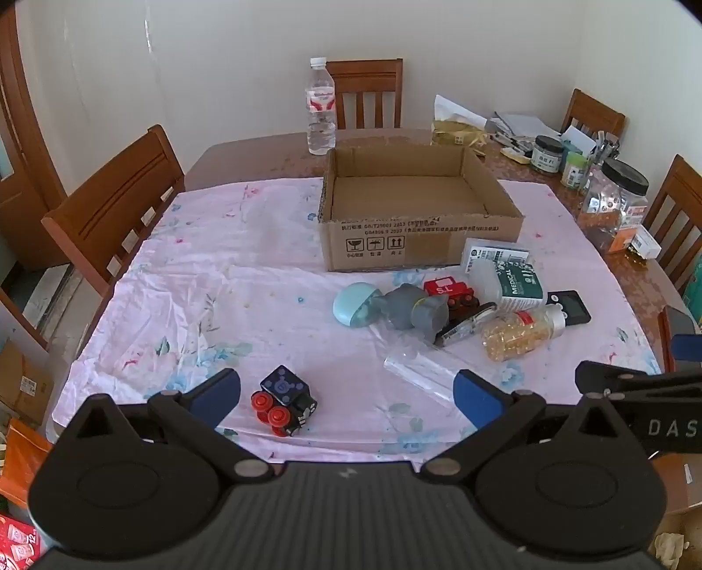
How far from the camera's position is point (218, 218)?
0.505 metres

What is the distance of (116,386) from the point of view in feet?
0.959

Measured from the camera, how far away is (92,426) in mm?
66

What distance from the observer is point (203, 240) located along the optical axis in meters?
0.466

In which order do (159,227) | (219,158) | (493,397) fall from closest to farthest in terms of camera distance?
(493,397) < (159,227) < (219,158)

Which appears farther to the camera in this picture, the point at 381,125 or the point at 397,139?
the point at 381,125

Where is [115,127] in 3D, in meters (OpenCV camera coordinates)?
(-1.196, -0.866, 1.205)

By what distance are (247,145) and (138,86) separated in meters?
1.015

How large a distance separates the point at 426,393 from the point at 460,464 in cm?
24.3

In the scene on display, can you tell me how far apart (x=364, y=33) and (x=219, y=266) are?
1.243 m

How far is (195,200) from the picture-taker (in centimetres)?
55.7

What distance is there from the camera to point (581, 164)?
52.0 centimetres

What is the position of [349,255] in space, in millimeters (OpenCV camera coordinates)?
(3, -47, 387)

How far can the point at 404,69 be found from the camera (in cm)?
115.9

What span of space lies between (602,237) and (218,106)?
1.513 metres

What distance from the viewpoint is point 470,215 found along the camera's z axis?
0.348 m

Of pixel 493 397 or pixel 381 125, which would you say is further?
pixel 381 125
